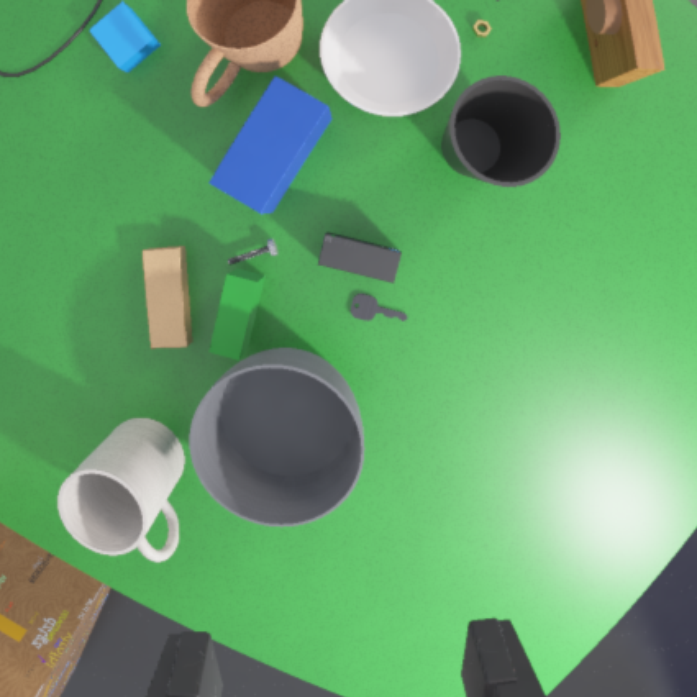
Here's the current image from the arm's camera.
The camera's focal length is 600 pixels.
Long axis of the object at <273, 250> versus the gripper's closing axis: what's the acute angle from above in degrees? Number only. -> 15
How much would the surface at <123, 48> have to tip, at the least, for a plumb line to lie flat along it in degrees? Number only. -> 89
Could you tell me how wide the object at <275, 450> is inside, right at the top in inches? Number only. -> 5.2
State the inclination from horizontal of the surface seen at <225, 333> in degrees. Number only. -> 0
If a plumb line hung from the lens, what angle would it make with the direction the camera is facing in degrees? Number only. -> 14
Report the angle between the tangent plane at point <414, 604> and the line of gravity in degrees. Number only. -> 90
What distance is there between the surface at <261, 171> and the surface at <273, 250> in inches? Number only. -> 3.2
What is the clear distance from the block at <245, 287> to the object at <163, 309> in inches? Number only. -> 1.0
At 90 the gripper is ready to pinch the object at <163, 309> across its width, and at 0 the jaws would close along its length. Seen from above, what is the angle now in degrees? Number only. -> 89
